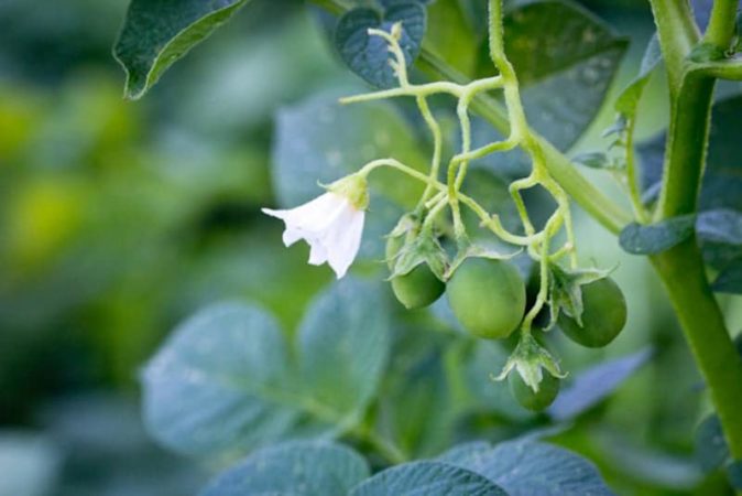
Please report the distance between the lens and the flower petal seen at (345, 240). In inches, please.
17.3in
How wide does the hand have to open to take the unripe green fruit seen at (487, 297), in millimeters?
17mm
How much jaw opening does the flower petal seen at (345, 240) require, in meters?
0.008m
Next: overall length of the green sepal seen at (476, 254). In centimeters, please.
1.7cm
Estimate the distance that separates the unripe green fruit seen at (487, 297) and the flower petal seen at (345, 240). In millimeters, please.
39mm
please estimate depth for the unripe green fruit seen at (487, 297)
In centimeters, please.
41.9cm
